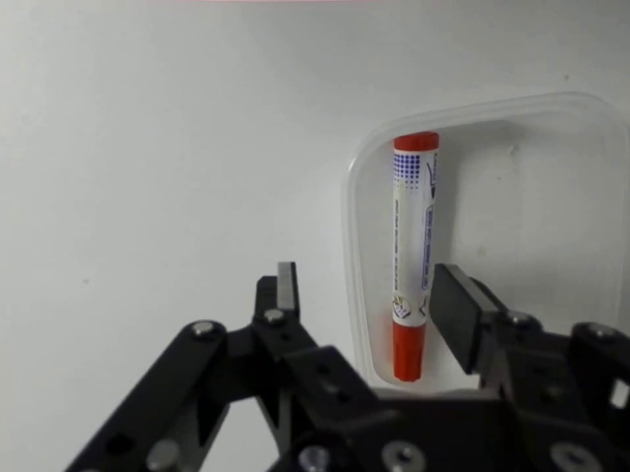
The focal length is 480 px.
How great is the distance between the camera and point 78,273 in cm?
23.6

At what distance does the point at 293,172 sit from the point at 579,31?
0.466ft

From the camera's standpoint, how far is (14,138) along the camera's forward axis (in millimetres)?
212

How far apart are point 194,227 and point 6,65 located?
107 millimetres

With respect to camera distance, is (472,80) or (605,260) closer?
(472,80)

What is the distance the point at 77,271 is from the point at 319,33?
0.535 ft

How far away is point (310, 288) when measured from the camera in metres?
0.251

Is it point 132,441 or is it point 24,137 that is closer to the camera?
point 132,441

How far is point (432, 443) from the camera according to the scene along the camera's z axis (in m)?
0.088

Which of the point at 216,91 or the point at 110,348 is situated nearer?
the point at 216,91

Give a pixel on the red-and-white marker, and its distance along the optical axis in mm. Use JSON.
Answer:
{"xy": [413, 242], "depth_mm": 236}

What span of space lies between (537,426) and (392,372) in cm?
18.8

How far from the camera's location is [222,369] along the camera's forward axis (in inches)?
4.38

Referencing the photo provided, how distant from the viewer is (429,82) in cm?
22.3

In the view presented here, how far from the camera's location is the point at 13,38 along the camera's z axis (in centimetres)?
20.0

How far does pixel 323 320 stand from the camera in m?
0.257

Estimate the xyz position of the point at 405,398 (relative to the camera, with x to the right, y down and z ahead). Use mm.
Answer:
(19, 35, 104)

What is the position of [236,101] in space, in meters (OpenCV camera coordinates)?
(-0.036, -0.061, 0.217)

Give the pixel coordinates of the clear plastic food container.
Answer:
[350,216]
